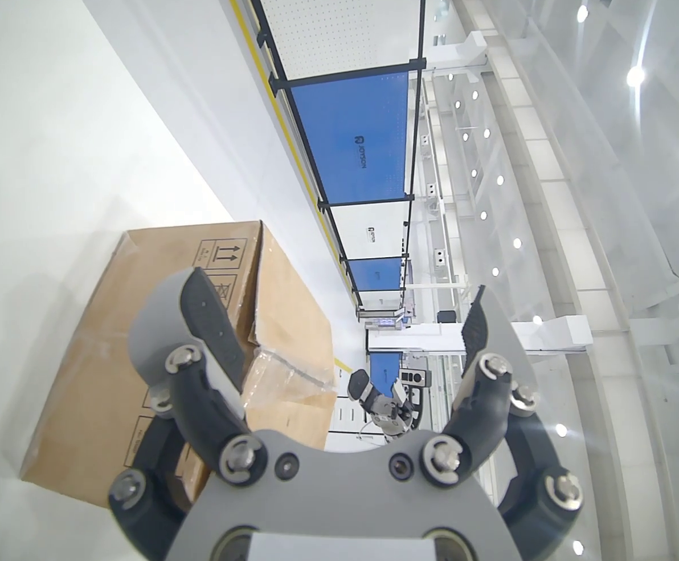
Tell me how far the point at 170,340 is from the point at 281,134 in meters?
2.366

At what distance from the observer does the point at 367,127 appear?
2.245 m

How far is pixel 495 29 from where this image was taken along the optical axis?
5.509 meters

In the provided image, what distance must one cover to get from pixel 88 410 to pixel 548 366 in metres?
6.703

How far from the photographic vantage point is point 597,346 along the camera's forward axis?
13.359 ft

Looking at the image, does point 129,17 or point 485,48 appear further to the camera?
point 485,48

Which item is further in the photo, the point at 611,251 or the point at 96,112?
the point at 611,251

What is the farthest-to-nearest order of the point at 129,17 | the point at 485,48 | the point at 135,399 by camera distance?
the point at 485,48, the point at 129,17, the point at 135,399

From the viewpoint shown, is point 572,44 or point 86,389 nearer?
point 86,389

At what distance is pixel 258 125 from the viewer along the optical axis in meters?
1.763

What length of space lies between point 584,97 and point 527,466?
6.449m

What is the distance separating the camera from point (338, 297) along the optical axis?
13.266 feet

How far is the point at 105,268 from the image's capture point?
0.269 meters

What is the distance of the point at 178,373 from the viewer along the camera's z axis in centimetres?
7.4

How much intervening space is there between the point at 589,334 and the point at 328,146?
5.090 m

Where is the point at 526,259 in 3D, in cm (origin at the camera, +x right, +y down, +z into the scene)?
(391.9, -43.5, 555.5)

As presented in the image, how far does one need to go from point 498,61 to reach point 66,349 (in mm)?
7926

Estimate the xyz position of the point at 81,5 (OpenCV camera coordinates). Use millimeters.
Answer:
(-252, -266, 226)

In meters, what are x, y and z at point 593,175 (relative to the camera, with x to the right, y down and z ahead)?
(4.241, -1.757, 4.189)

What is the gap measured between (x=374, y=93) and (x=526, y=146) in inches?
187.35

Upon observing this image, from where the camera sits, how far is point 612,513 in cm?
361.4

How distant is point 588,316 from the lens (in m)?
4.234

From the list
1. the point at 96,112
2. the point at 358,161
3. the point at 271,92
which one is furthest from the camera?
the point at 358,161
